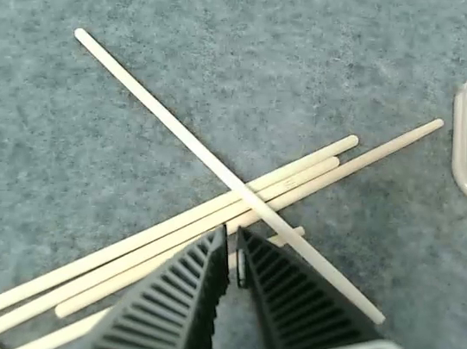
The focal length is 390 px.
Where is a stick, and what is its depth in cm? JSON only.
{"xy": [299, 245], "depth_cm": 17.0}
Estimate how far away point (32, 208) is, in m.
0.165
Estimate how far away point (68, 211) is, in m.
0.167
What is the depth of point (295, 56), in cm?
20.7
